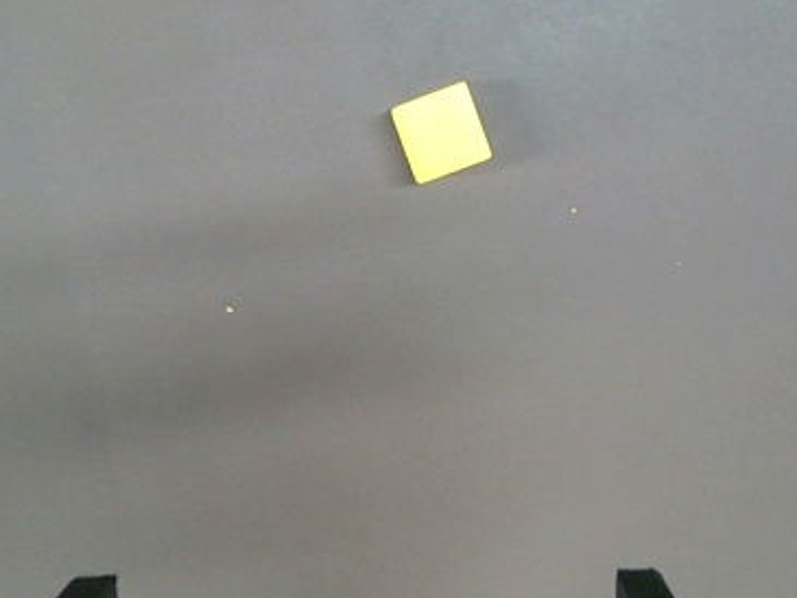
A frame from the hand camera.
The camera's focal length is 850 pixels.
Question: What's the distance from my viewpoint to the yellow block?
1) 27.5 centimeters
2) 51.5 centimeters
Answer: 2)

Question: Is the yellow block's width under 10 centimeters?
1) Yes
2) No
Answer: 1)

